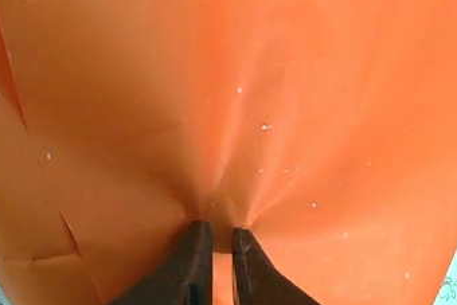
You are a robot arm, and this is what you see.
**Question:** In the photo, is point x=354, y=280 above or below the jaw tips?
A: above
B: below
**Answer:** B

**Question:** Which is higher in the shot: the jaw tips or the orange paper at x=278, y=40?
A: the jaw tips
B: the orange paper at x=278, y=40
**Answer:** B

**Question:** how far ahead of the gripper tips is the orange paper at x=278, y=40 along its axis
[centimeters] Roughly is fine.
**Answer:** 4 centimetres

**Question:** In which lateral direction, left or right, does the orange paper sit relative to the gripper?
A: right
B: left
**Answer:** A

